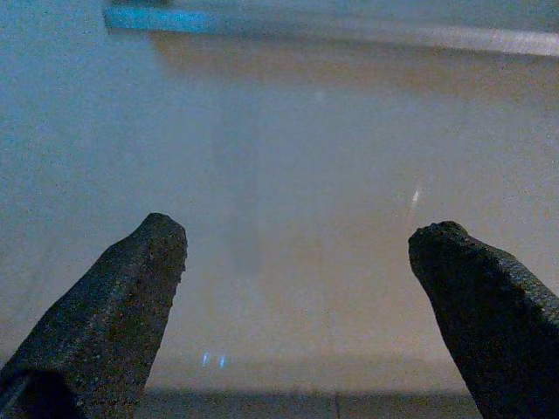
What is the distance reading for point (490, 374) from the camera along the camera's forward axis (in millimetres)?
71

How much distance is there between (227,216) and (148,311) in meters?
0.202

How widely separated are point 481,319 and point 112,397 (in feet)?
0.246

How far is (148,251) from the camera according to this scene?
0.263ft

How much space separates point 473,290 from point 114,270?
0.077 m

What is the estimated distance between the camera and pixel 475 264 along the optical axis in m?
0.077

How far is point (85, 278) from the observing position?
0.226ft

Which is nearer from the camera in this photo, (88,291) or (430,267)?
(88,291)

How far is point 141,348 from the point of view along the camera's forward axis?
7.3cm

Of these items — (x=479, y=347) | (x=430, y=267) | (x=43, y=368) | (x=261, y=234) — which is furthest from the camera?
(x=261, y=234)

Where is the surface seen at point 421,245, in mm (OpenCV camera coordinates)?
(40, 12, 98)

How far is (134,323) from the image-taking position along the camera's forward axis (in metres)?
0.070

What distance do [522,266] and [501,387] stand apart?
0.079ft

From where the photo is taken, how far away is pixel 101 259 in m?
0.075

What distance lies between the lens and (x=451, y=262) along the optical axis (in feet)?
0.281

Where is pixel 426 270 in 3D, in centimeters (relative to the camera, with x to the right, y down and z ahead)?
(4.1, 1.8, 9.6)

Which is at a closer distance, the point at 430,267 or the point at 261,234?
the point at 430,267
